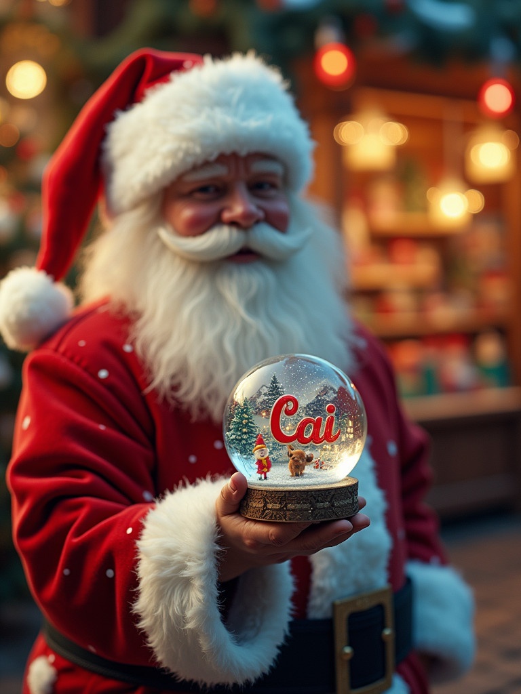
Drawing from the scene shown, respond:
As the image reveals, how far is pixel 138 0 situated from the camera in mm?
4715

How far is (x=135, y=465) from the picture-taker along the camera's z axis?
144 centimetres

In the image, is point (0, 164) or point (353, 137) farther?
point (353, 137)

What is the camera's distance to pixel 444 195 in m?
5.79

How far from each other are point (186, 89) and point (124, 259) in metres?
0.39

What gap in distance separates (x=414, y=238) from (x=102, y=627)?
16.0 ft

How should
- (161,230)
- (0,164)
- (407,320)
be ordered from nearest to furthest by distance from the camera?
1. (161,230)
2. (0,164)
3. (407,320)

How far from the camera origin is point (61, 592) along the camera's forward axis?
135 cm

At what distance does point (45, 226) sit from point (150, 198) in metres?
0.27

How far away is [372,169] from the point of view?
5.71 m

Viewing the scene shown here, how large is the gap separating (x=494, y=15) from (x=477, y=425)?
2629 millimetres

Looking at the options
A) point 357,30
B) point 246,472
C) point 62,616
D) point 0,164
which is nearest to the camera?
point 246,472

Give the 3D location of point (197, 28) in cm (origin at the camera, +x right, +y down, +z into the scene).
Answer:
(-37, -188, 468)

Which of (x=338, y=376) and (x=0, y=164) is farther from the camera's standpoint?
(x=0, y=164)

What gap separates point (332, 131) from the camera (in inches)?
195

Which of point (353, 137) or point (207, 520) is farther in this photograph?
point (353, 137)

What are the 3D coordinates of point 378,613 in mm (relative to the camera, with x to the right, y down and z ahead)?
(230, 517, 1542)

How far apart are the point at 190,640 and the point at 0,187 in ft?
9.25

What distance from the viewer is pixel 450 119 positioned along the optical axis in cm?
589

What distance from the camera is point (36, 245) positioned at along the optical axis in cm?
350

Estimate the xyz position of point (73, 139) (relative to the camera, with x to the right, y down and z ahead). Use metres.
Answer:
(-0.42, -0.47, 1.80)

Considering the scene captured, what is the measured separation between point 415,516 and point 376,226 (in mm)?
3907

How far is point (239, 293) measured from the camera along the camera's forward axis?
5.39 ft
